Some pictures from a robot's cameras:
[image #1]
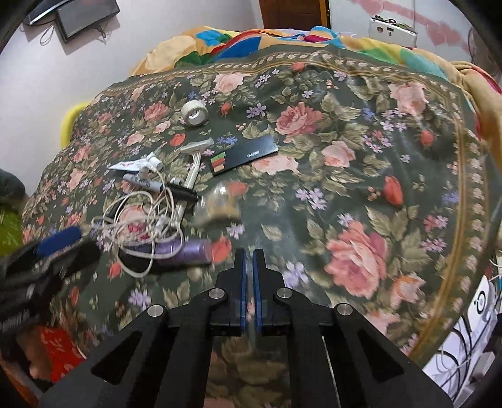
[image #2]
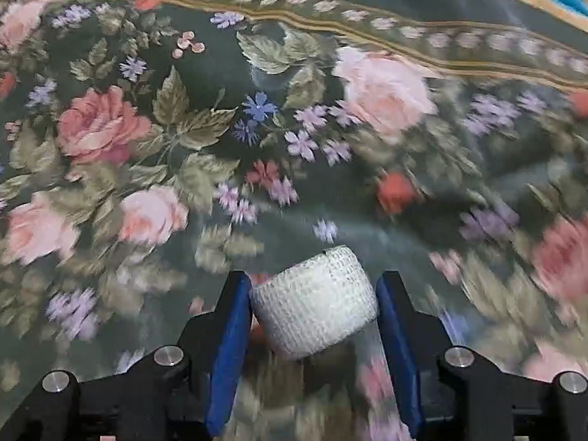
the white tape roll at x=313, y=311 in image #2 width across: 32 mm.
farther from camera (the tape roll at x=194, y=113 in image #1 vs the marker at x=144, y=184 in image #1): The tape roll.
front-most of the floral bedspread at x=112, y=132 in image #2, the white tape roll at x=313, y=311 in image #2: The white tape roll.
